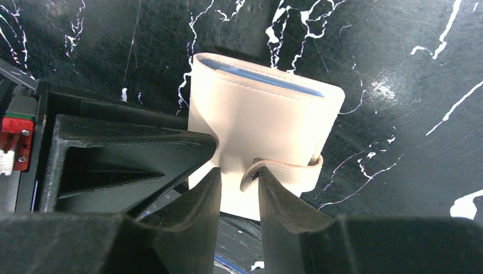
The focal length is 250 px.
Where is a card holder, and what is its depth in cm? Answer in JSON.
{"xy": [267, 109], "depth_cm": 12.6}
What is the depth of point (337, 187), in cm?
16.0
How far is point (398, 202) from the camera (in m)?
0.151
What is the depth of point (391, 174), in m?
0.142
